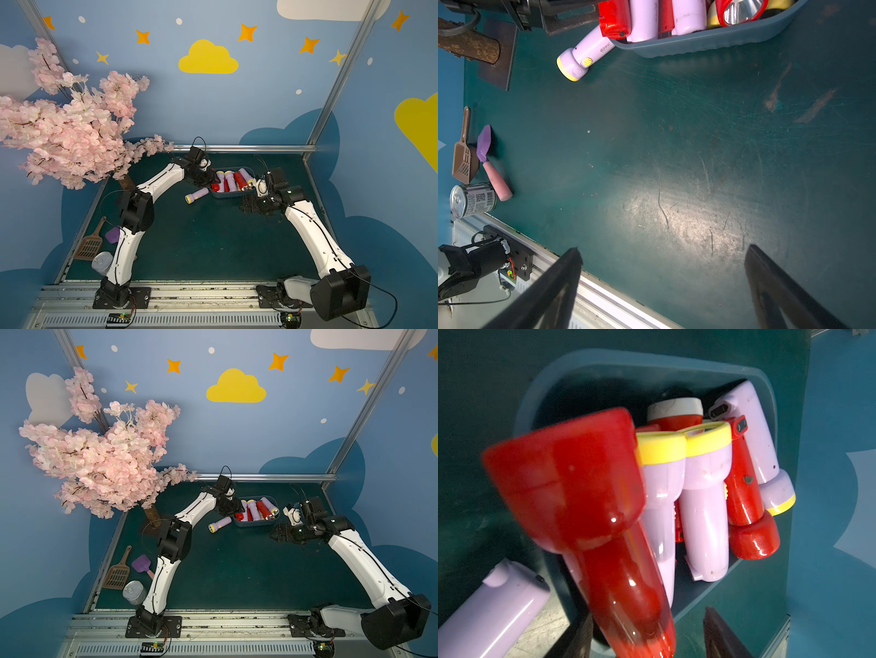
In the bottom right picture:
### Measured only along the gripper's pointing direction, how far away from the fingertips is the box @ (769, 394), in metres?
Around 0.139m to go.

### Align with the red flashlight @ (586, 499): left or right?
Looks like left.

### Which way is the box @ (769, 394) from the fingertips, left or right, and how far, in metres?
About 0.118m to the right, I think.

